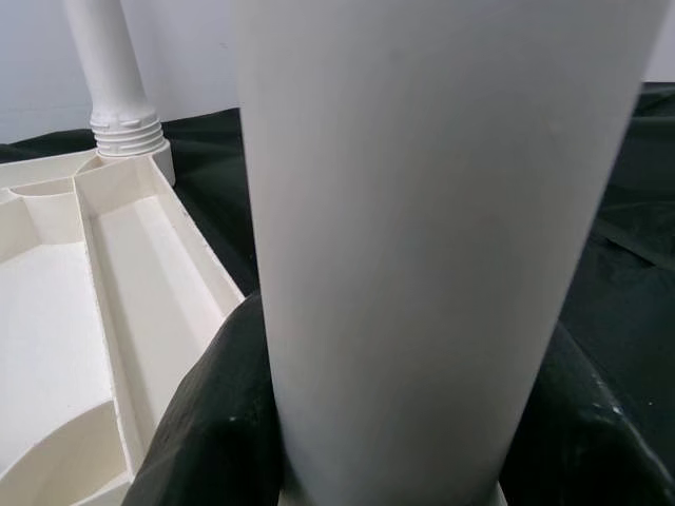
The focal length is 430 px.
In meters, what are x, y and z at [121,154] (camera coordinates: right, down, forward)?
(-0.156, -0.067, 0.308)

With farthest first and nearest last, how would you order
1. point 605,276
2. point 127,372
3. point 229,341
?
point 605,276 > point 127,372 > point 229,341

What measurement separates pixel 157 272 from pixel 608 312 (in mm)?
264

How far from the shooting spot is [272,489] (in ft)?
0.202

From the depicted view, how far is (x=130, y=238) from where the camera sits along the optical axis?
11.61 inches

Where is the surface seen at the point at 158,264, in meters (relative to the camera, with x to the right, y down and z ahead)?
(-0.113, 0.011, 0.270)

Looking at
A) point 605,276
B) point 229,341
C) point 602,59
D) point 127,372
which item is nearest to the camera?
point 602,59

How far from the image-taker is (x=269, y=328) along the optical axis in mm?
58

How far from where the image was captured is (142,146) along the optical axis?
0.312 metres

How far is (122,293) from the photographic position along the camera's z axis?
0.239 m

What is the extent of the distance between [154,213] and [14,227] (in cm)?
9.0

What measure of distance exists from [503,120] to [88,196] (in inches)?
13.20

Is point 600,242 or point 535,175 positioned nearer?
point 535,175

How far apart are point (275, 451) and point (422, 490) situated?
0.021 m

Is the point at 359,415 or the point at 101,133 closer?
the point at 359,415

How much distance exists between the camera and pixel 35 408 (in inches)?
6.95

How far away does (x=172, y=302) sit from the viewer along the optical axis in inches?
9.32

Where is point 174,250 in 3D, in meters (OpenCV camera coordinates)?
(-0.110, 0.002, 0.287)

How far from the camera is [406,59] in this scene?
1.55 inches

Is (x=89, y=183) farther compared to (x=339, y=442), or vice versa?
(x=89, y=183)

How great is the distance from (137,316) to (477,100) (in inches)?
8.78

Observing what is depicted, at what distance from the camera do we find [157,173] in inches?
12.60

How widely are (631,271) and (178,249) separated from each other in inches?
11.62
